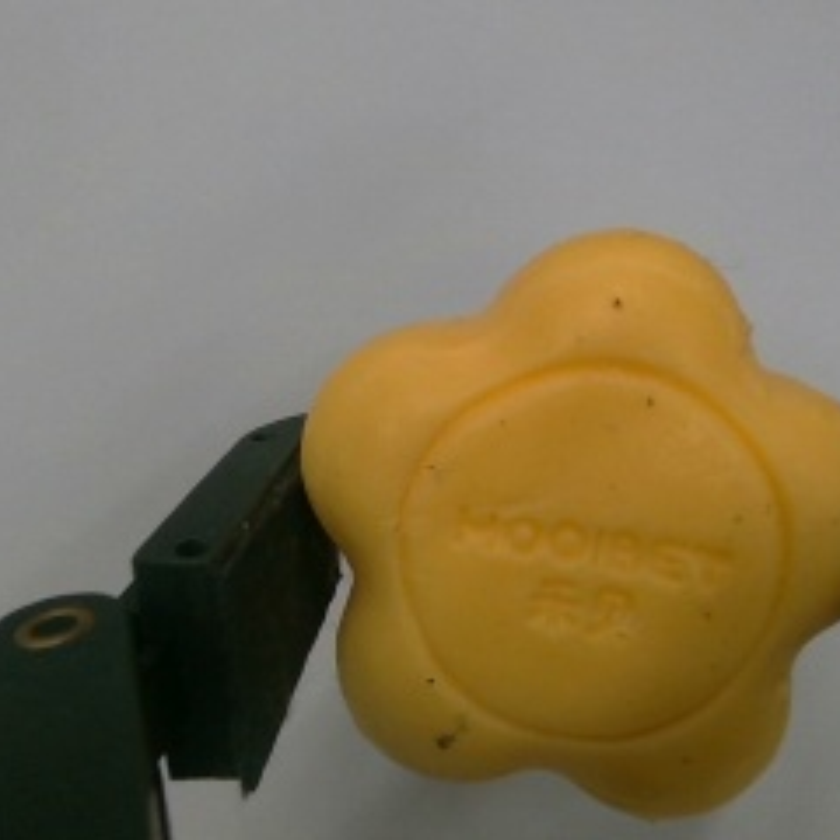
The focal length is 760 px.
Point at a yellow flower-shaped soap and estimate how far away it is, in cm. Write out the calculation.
Position in the image: (607, 505)
Endpoints: (388, 338), (773, 750)
Size in pixels = √((773 - 388)² + (750 - 338)²) = 564 px
True size ≈ 5.6 cm
Depth = focal length · true size / size in pixels = 760 · 5.6 / 564 = 7.5 cm
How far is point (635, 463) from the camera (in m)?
0.07
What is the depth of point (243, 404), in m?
0.16
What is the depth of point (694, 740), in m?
0.07
